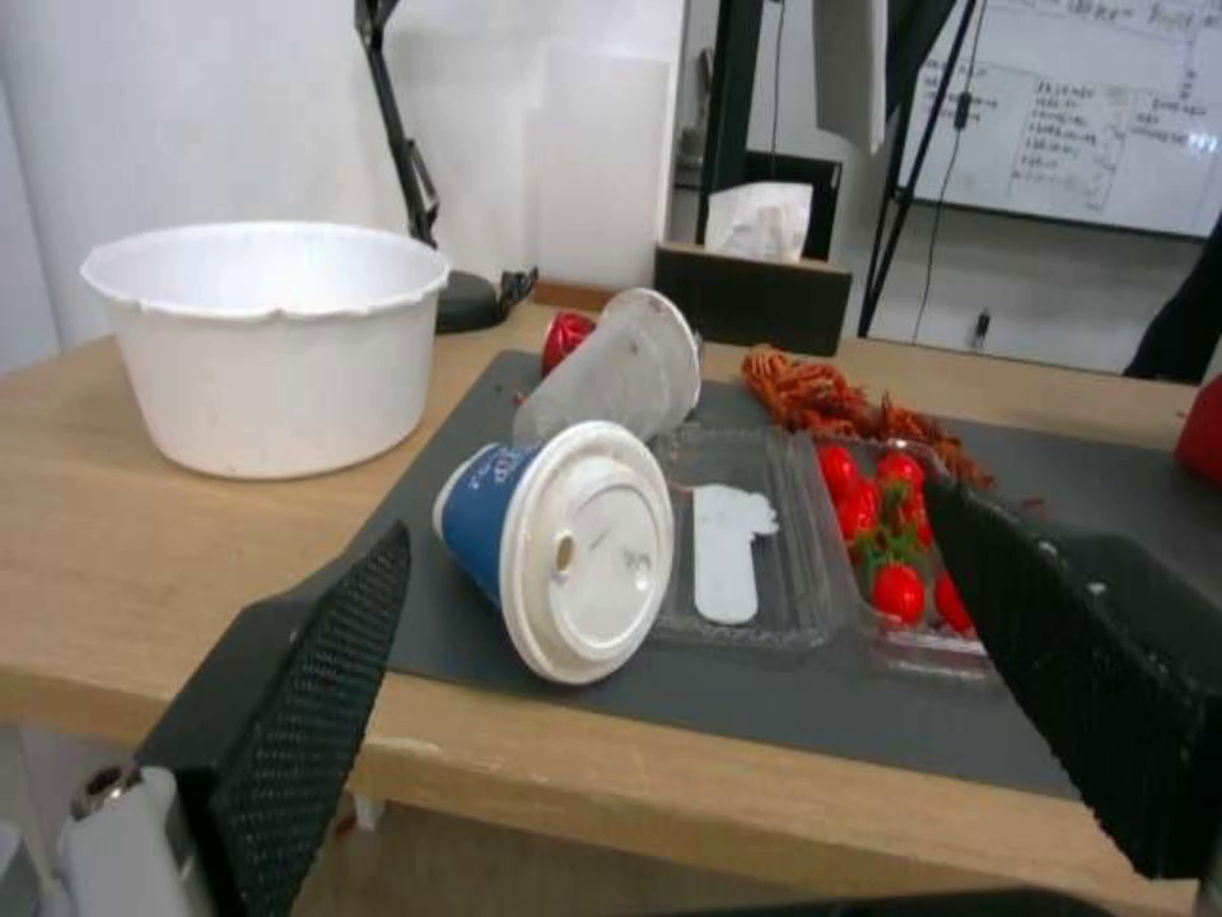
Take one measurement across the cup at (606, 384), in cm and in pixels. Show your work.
Physical span ≈ 8.1 cm
Edge pixels: (571, 354), (663, 432)
Apparent span = sqrt((663 - 571)^2 + (432 - 354)^2) = 121 px
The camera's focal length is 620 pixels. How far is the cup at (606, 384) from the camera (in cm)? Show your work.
Depth = focal length * physical span / apparent span = 620 * 8.1 / 121 = 41.5 cm
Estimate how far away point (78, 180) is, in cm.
87.8
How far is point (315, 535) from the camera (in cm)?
35.7
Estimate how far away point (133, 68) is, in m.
0.822
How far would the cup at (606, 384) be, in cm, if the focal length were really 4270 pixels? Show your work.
Depth = focal length * physical span / apparent span = 4270 * 8.1 / 121 = 285.8 cm
